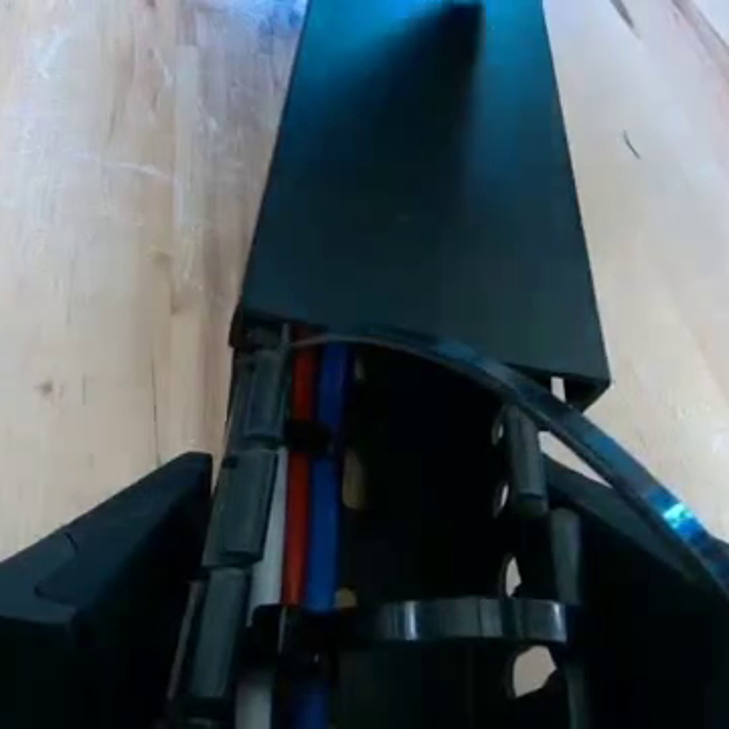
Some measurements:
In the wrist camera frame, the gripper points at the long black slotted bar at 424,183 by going up.
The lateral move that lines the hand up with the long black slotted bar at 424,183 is 0.6 inches right.
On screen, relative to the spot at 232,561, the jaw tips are higher.
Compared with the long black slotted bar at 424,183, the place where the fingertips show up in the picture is lower.
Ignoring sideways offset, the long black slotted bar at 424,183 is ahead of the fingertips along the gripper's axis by 1.7 inches.
